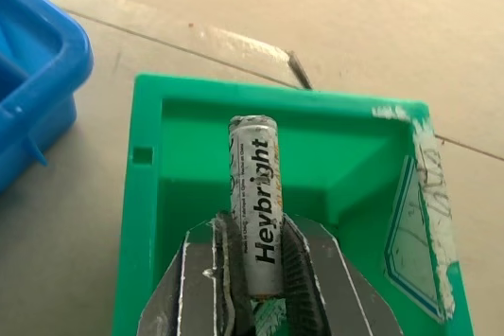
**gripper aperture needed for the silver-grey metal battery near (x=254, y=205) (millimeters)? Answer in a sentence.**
The true width of the silver-grey metal battery near (x=254, y=205) is 13 mm.

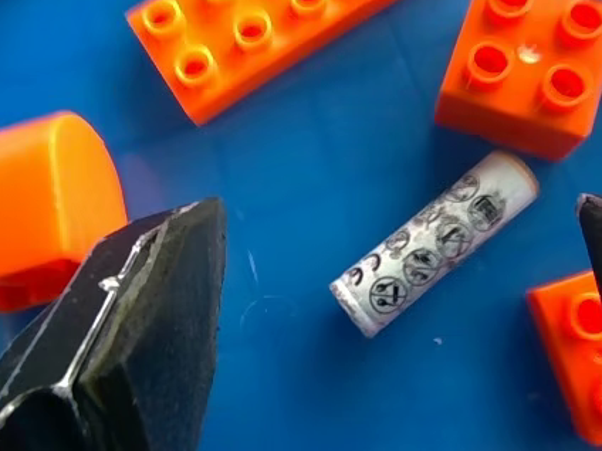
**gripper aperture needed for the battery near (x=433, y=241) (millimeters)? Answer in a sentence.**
The true width of the battery near (x=433, y=241) is 14 mm.

